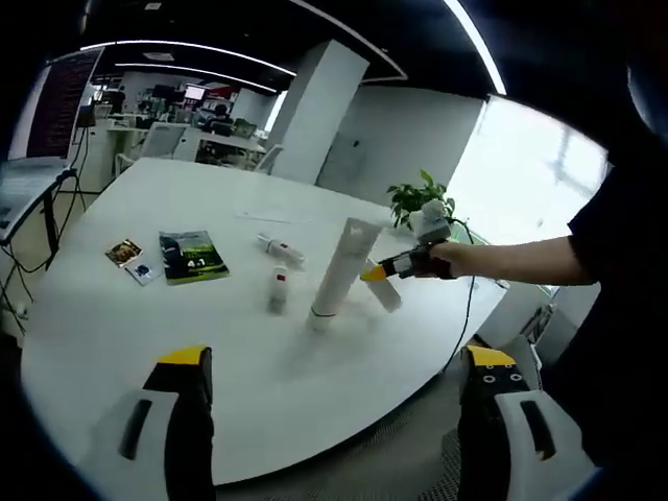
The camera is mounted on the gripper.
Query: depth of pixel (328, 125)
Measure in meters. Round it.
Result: 2.79
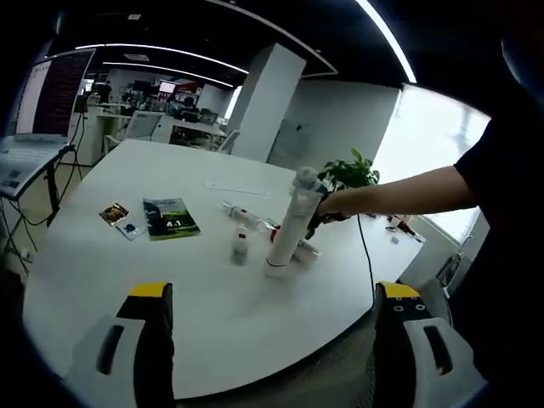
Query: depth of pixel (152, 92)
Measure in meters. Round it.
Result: 3.68
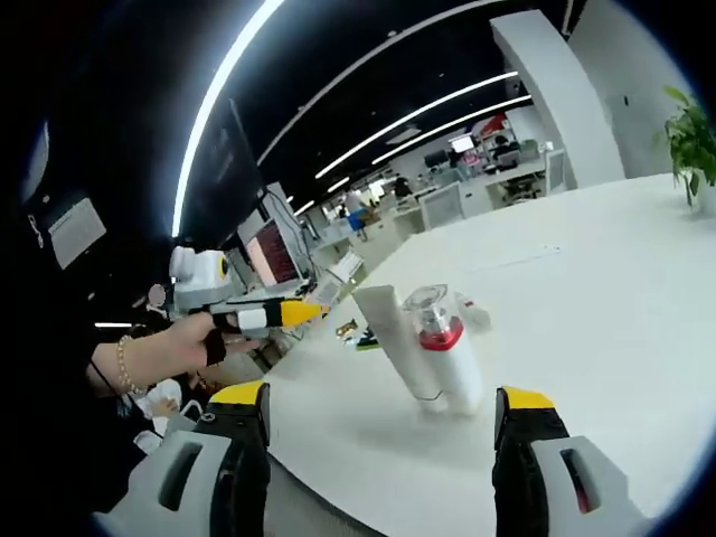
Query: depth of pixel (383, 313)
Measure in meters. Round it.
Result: 0.23
